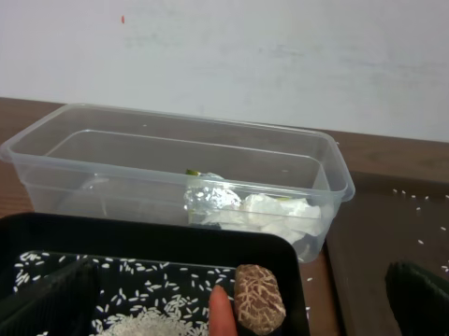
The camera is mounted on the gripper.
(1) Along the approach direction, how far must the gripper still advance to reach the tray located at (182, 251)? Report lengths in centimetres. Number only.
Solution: 15.5
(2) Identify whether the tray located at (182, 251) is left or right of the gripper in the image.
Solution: left
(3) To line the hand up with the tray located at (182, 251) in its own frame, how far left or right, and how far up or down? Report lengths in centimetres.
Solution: left 6.0 / down 12.8
